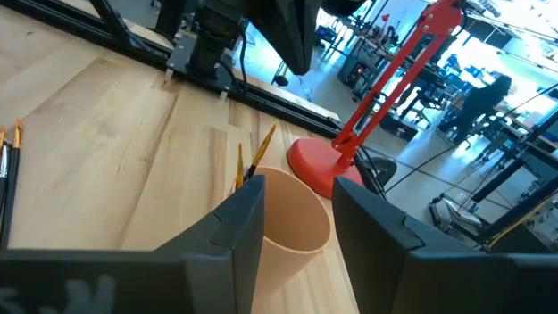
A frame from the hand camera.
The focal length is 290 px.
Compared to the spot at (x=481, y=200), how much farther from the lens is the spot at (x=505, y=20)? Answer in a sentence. The distance from the camera to the spot at (x=505, y=20) exceeds that to the spot at (x=481, y=200) by 5.2 ft.
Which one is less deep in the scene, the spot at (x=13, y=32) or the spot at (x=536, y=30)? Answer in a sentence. The spot at (x=13, y=32) and the spot at (x=536, y=30) differ in depth, and the closer of them is the spot at (x=13, y=32).
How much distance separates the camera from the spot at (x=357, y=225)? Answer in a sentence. Seen from the camera, the spot at (x=357, y=225) lies at a depth of 0.3 ft.
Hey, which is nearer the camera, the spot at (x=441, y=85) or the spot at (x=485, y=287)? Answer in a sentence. Looking at the spot at (x=441, y=85) and the spot at (x=485, y=287), the camera sits closer to the spot at (x=485, y=287).
